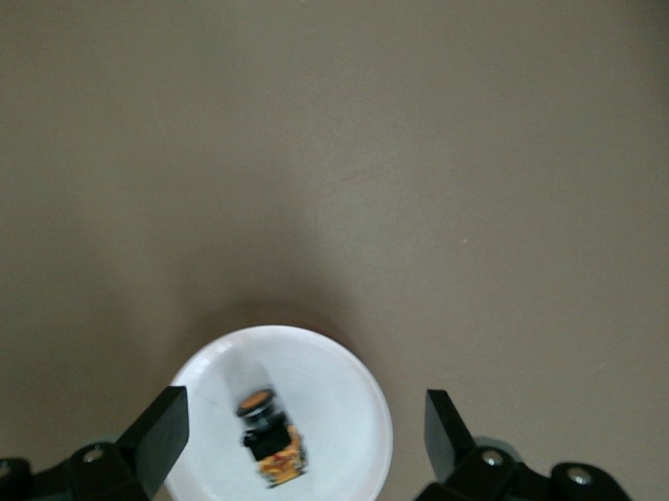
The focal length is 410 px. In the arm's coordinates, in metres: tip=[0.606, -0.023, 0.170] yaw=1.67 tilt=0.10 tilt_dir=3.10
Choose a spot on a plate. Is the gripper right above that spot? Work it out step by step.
Plate: at (350, 419)
Spot straight below the gripper: (319, 320)
Offset right in the picture ≈ 0.026 m
Offset up in the picture ≈ -0.082 m
Picture right, in the arm's axes = (cos(yaw), sin(yaw)) = (cos(1.67), sin(1.67)) = (-0.099, 0.995)
Picture up, in the arm's axes = (-sin(yaw), cos(yaw)) = (-0.995, -0.099)
Move = offset right × picture right + offset up × picture up = 0.026 × (-0.099, 0.995) + (-0.082) × (-0.995, -0.099) = (0.079, 0.034) m
New position = tip + move = (0.606, -0.023) + (0.079, 0.034) = (0.685, 0.011) m
Length of the move = √(0.079² + 0.034²) = 0.086 m
Lined up (within 0.02 m)? 0.086 ≥ 0.02, so no
